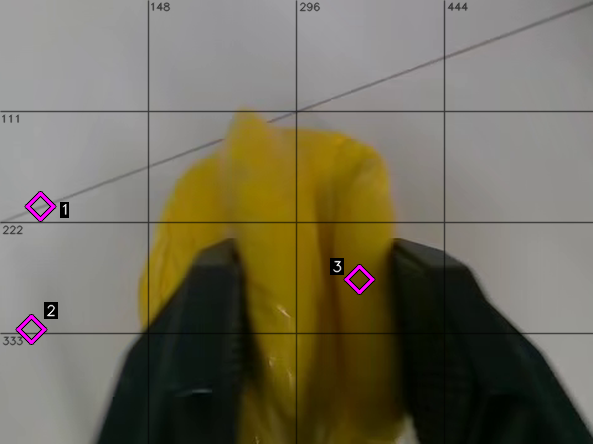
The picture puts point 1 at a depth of 16.6 cm.
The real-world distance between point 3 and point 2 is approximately 10.8 cm.
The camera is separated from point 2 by 14.1 cm.
